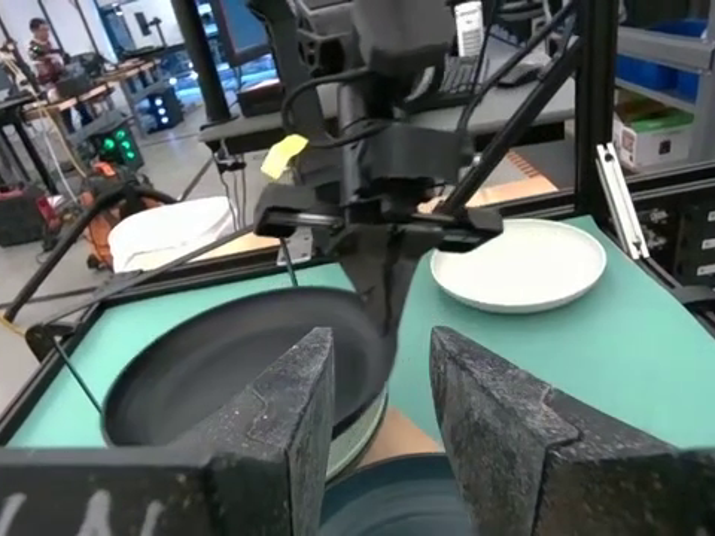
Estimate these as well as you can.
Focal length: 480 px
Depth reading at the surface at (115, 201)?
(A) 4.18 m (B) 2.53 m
B
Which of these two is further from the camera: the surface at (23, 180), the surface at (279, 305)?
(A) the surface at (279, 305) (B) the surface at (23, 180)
B
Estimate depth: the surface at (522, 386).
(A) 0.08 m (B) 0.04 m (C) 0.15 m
A
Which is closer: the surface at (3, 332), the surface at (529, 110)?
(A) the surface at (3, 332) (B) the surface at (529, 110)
B
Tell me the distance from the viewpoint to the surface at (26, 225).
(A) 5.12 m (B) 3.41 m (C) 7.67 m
B
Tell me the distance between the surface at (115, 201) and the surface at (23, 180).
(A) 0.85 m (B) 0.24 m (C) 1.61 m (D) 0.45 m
C
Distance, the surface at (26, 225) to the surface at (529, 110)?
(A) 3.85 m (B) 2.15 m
A
